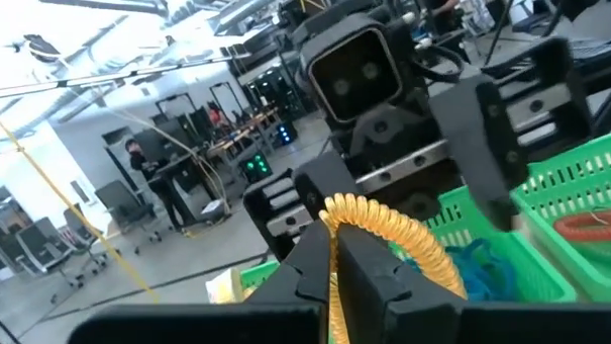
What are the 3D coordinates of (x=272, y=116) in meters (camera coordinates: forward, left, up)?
(5.867, 0.599, 0.983)

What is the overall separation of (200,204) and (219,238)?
3.565 feet

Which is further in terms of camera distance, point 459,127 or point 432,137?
point 432,137

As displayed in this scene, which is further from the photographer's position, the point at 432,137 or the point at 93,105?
the point at 93,105

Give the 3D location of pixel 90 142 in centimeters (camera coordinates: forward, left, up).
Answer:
(498.8, 333.2, 46.0)

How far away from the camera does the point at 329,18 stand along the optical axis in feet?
0.745

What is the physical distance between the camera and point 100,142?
5.051 m

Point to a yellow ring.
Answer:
(395, 228)

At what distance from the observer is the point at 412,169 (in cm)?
17.6

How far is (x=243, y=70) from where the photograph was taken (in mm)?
5715

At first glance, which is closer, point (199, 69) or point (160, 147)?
point (160, 147)

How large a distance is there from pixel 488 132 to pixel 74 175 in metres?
5.997

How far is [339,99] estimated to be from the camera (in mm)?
183

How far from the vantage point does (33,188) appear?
4.687 m

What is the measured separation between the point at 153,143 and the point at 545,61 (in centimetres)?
459.1

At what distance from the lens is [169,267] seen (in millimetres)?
3614

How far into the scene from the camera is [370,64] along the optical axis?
0.180 meters

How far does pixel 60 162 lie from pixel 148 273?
2.588 m
